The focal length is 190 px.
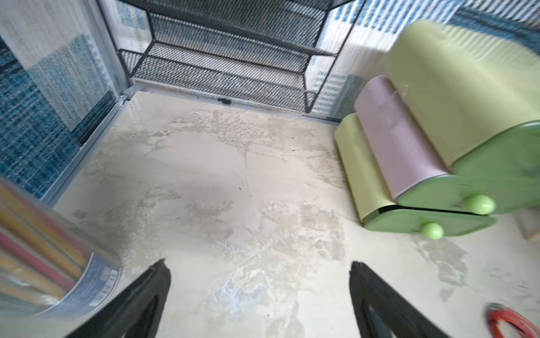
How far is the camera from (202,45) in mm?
388

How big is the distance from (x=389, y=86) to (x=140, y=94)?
481 millimetres

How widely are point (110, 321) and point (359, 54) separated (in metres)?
0.496

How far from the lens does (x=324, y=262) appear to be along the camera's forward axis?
274mm

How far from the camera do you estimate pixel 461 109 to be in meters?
0.179

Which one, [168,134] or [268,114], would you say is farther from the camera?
[268,114]

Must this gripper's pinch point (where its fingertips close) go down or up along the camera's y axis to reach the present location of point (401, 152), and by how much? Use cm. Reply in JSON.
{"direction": "up", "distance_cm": 6.5}

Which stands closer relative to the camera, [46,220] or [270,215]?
[46,220]

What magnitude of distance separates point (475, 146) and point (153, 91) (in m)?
0.529

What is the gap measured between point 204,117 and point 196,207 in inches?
7.72

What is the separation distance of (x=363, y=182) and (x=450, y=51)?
6.98 inches

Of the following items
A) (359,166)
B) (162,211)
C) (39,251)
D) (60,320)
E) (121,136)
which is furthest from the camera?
(121,136)

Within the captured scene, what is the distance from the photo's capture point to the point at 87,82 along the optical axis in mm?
357

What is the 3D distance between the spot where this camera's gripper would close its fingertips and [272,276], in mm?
181

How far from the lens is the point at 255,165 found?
35.6 cm

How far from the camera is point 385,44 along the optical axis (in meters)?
0.378

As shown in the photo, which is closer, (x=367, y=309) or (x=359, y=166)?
(x=367, y=309)

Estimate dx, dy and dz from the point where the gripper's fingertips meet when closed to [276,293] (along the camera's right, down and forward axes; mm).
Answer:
(20, 105, 146)

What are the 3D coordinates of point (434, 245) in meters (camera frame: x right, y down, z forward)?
(0.297, 0.130, 0.321)

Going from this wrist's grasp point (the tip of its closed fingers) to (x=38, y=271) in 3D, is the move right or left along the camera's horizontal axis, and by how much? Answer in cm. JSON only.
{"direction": "left", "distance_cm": 16.2}

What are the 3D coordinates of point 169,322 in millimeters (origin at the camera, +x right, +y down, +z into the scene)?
(-101, 163, 208)

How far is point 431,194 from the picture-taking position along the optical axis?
23.5cm

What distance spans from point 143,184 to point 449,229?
499 millimetres

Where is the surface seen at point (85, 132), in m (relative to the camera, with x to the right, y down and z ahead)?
(-0.322, -0.055, 0.346)

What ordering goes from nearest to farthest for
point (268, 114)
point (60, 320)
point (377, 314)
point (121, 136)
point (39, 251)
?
point (377, 314), point (39, 251), point (60, 320), point (121, 136), point (268, 114)

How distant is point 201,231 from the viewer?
269 millimetres

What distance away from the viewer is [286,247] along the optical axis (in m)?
0.278
